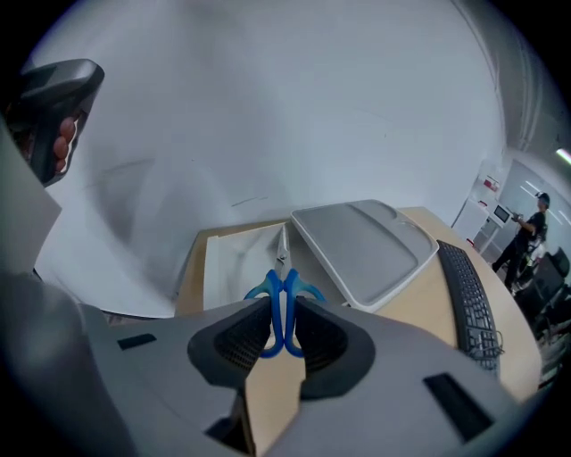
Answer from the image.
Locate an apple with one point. This image doesn't seem to have an apple in it.
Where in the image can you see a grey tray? (362,250)
